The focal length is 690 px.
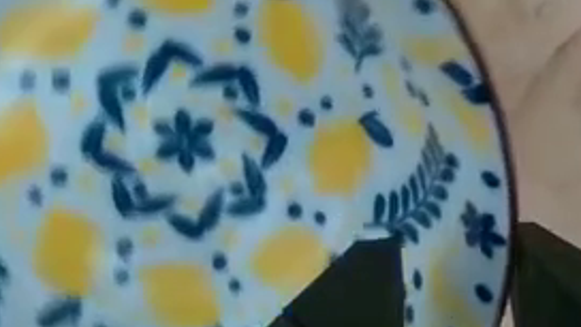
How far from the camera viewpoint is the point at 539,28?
5.50 inches

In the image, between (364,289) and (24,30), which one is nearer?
(364,289)

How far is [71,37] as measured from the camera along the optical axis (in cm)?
13.6

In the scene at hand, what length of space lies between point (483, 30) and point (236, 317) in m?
0.078

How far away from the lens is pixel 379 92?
127mm

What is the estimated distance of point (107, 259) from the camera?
14.7 centimetres

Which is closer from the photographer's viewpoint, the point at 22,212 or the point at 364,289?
the point at 364,289

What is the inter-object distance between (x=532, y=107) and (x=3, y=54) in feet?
0.352

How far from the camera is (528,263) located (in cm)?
9.0

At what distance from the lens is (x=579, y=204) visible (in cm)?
15.1

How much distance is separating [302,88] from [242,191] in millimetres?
25

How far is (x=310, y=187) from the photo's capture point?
0.137 m

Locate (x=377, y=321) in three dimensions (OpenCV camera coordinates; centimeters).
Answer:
(1.0, 1.7, 7.5)

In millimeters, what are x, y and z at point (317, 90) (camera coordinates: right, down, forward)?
(5, -14, 131)

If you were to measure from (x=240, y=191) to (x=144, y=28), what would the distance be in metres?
0.036

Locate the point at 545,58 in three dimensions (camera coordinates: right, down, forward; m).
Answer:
(0.055, -0.022, 0.142)

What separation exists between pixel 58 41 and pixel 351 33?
5.6 cm

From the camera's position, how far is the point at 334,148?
0.436 feet

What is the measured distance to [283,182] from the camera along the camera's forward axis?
13.8 cm

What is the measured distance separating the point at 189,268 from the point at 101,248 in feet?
0.059

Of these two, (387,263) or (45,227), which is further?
(45,227)
